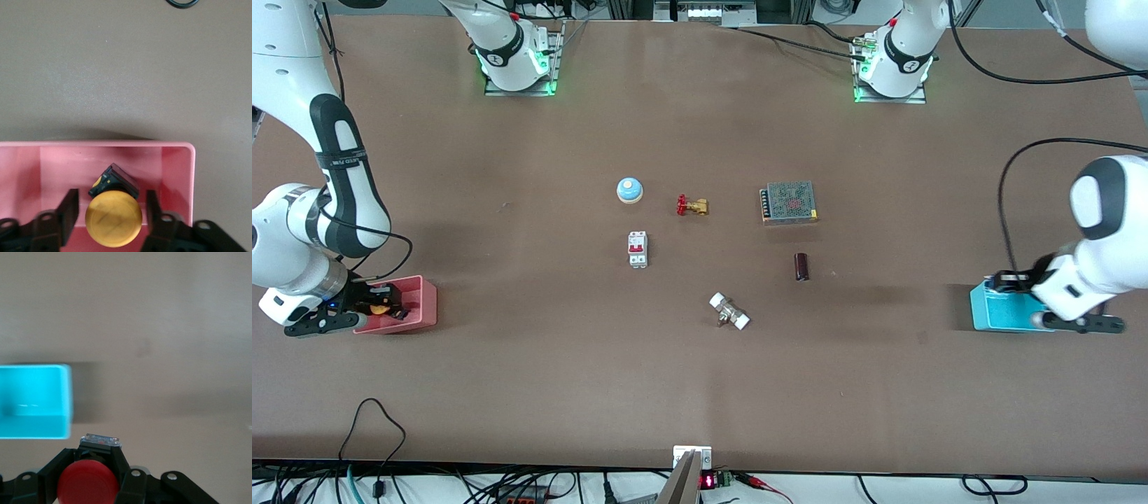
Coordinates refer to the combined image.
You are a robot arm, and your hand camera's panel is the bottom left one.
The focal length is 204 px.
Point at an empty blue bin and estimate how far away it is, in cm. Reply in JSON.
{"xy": [14, 405], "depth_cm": 36.3}
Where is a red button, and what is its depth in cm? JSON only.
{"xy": [88, 481], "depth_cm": 11.6}
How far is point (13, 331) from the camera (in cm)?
33.7
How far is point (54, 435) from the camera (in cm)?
30.3
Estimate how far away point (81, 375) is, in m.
0.350
